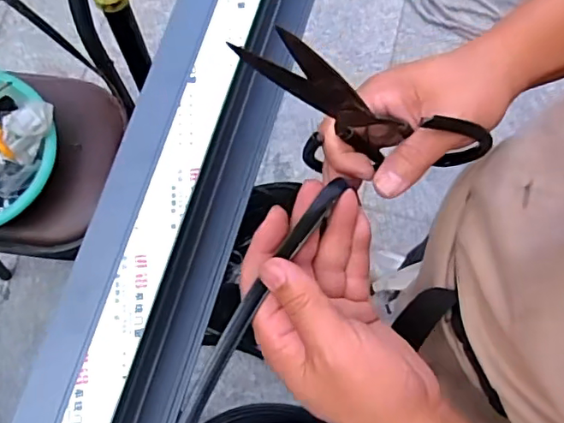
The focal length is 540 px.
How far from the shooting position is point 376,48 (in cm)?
163.3

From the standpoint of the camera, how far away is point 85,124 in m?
1.086

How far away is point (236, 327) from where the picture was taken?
0.321m

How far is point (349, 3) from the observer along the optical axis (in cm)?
167.0

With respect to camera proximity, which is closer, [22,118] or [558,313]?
[558,313]

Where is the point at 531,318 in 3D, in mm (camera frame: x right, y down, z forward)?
(137, 59, 291)

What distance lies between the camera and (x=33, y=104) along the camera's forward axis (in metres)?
0.963

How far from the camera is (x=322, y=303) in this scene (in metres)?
0.302

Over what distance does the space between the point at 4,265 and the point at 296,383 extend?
1.347 m

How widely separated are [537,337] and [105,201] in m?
0.254

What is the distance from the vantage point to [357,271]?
351 mm

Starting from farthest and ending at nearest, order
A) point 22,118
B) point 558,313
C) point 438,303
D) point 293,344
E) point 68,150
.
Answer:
1. point 68,150
2. point 22,118
3. point 438,303
4. point 293,344
5. point 558,313

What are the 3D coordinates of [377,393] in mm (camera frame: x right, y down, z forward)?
(53, 100, 288)

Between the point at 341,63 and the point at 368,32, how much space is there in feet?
0.447

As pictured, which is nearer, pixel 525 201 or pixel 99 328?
pixel 99 328

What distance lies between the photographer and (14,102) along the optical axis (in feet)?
3.421

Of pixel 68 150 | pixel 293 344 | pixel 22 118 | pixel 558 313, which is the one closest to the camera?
pixel 558 313

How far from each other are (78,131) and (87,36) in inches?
7.94

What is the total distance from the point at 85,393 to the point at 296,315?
0.122m

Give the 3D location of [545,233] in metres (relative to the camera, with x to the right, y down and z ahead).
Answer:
(0.147, 0.013, 0.298)

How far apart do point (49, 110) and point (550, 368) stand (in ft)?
3.025

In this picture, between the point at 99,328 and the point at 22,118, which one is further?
the point at 22,118

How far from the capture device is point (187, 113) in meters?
0.330
